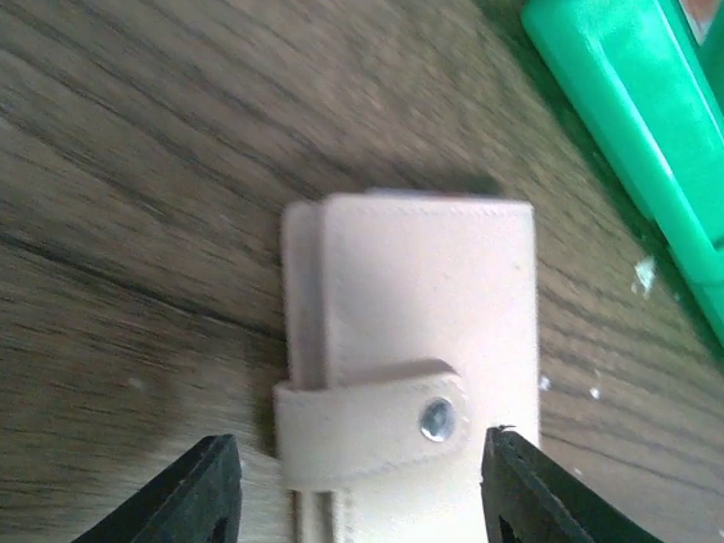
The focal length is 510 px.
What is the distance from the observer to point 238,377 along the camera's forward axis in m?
0.113

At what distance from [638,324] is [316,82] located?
16.9 centimetres

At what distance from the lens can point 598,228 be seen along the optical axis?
19.3 centimetres

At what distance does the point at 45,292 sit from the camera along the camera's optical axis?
0.302 ft

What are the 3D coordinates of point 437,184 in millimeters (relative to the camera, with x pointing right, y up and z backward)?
(22, 25, -146)

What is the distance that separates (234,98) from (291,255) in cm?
3.7

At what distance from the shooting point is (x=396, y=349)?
0.117 m

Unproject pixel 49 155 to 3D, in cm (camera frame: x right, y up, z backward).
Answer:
(-5.8, 2.2, -9.2)

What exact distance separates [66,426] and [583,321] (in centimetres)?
16.8

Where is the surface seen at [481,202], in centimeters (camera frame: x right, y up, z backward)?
(3.1, 1.8, -13.3)

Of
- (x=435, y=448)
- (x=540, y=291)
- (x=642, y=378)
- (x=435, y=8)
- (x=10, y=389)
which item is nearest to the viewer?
(x=10, y=389)

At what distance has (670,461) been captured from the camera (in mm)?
231

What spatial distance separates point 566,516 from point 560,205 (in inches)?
5.43

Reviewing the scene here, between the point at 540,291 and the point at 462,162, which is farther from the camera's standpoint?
the point at 540,291

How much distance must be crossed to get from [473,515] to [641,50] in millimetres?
130

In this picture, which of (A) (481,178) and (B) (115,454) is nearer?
(B) (115,454)

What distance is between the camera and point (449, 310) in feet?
0.411

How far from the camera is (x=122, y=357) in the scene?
0.327ft

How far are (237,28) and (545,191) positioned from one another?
11.3 cm

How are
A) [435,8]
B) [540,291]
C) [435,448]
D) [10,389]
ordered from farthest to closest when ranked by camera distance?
[540,291] > [435,8] > [435,448] > [10,389]

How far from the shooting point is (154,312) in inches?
4.05

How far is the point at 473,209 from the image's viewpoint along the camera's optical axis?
0.427 feet
